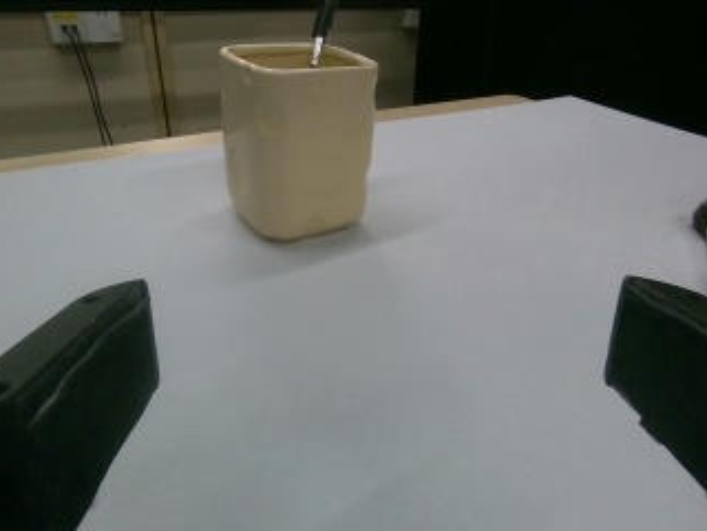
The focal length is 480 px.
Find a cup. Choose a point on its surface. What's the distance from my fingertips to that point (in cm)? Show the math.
Where the fingertips would meet: at (375, 297), depth ≈ 11.4 cm
Cup: at (299, 109), depth ≈ 26.6 cm
Ahead = object depth − fingertip depth = 26.6 − 11.4 = 15.2 cm
Right of the fingertips ≈ -2.9 cm
Down from the fingertips ≈ -9.4 cm
Total distance = √(ahead² + right² + down²) = √(15.2² + (-2.9)² + (-9.4)²) = 18.1 cm
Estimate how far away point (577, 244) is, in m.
0.337
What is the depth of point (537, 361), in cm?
23.7
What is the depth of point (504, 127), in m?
0.554
